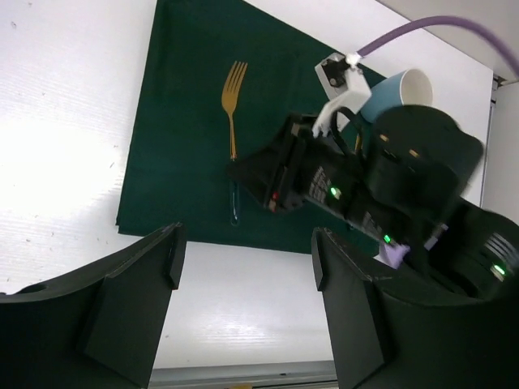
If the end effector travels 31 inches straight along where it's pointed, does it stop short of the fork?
Nope.

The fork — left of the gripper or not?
Yep.

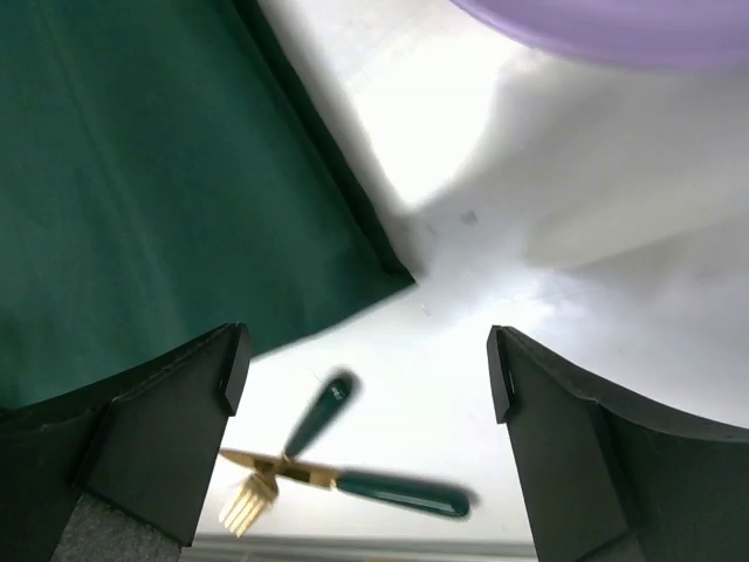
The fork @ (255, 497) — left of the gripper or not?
Yep.

